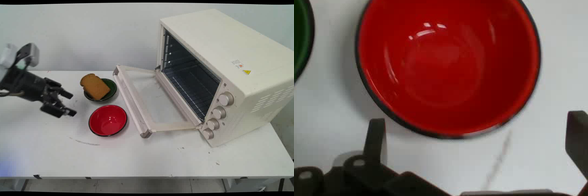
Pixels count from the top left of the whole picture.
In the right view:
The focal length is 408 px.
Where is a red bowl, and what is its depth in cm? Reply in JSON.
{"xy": [449, 49], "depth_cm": 37.6}
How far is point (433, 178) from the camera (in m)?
0.35
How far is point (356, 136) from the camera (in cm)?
35.2
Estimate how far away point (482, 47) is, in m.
0.37
